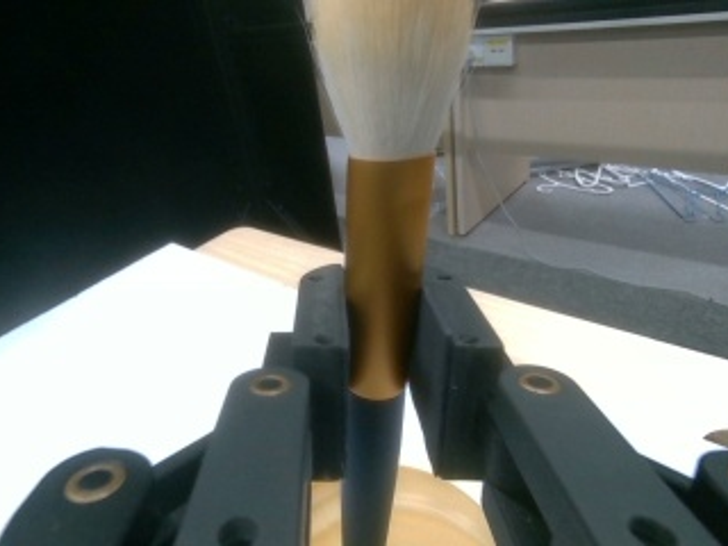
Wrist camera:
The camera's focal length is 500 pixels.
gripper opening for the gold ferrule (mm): 14
